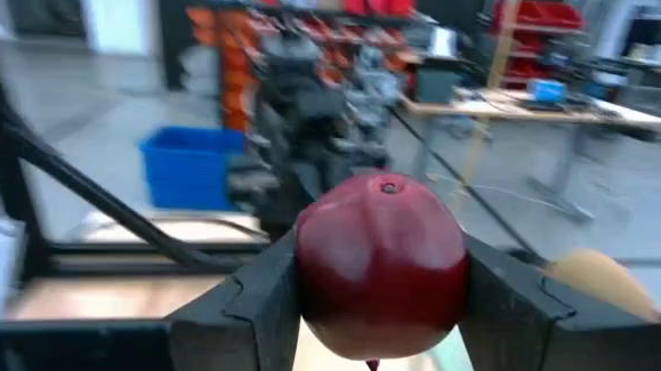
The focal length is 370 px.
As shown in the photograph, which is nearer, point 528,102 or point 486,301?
point 486,301

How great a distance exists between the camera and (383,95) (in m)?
2.399

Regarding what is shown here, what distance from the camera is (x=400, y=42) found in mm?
2403

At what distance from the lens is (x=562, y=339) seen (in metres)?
0.056

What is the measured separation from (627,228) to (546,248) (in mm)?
773

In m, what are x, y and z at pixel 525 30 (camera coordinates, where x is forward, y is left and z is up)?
(4.962, -2.655, 2.114)

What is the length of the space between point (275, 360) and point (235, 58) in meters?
2.871

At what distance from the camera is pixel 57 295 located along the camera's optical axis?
1.835ft

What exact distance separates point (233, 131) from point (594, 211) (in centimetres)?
271.9

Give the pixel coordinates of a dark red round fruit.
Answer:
(381, 264)

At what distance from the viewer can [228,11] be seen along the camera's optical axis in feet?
8.406

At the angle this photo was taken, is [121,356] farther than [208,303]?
No

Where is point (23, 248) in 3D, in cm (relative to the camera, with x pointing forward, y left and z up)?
(54.0, 44.4, -9.0)

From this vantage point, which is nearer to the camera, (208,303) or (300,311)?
(208,303)

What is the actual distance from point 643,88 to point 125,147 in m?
5.782

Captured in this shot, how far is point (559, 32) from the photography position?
489.2 cm

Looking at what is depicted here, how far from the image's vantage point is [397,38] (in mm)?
2395

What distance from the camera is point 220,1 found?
256.4 centimetres
